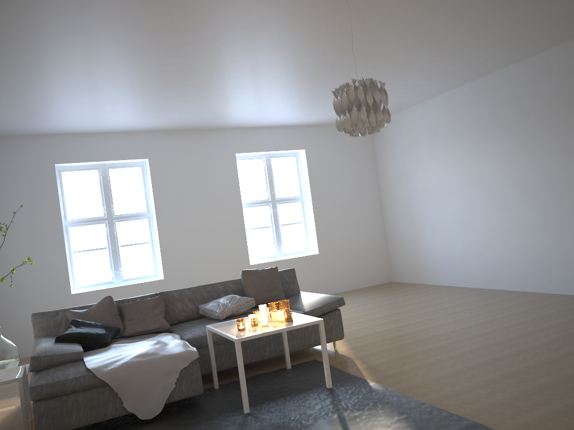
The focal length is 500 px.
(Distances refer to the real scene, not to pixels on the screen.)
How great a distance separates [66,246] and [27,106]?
2160 millimetres

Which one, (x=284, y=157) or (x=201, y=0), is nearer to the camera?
(x=201, y=0)

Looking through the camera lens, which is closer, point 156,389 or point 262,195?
point 156,389

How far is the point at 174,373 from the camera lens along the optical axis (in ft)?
11.4

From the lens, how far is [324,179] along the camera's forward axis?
820cm

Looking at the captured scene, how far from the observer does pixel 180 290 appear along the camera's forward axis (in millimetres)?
4839

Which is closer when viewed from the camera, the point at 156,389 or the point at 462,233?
the point at 156,389

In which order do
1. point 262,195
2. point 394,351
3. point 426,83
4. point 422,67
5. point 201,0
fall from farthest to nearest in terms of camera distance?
point 262,195, point 426,83, point 422,67, point 394,351, point 201,0

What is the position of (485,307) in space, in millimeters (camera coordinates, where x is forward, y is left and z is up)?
(5605, -2234, -957)

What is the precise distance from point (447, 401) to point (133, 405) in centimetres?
203

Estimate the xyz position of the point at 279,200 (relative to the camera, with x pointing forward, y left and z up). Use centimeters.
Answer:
(806, 12, 36)

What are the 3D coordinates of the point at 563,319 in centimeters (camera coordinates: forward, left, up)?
(464, -257, -91)

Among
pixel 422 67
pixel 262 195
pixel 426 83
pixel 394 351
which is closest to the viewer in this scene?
pixel 394 351

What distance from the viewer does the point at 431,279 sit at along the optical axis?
7747 mm

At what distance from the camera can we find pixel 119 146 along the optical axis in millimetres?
6847

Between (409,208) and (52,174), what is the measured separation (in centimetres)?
528

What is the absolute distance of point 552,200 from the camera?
575 centimetres

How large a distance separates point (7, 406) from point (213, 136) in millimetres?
4488

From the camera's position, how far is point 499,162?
635 cm

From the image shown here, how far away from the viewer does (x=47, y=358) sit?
3.44 metres

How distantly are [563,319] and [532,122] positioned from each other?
2.45 m

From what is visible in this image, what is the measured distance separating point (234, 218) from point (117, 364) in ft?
14.0

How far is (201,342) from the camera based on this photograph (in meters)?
4.02
